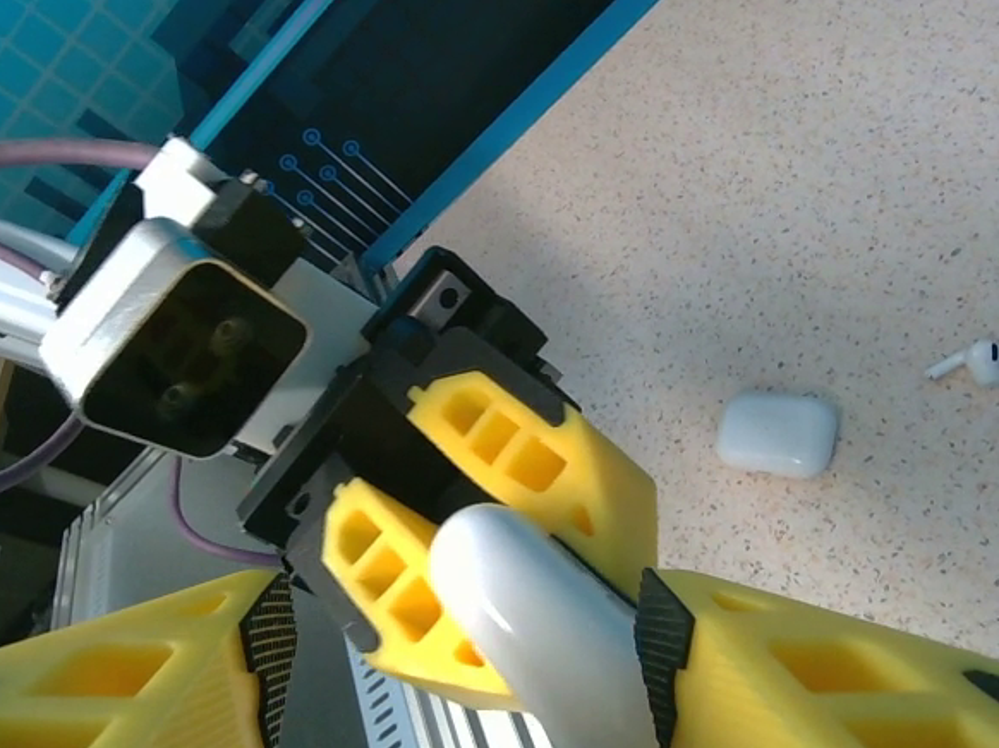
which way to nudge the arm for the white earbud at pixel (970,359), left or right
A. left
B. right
B.
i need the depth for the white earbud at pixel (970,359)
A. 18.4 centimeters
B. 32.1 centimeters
B.
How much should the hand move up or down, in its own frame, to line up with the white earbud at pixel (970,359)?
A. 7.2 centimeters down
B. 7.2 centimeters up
A.
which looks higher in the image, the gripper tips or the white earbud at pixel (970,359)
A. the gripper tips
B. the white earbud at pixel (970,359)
B.
